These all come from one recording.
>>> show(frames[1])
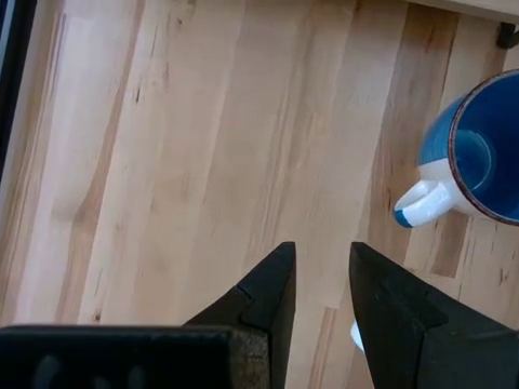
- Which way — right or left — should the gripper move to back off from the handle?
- left
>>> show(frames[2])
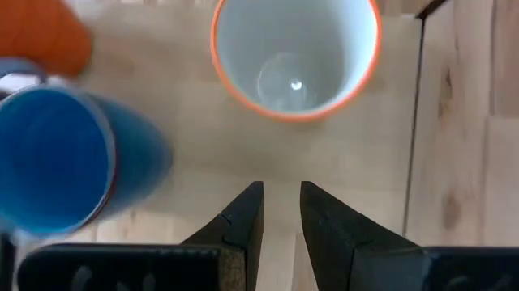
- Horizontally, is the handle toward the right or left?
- left
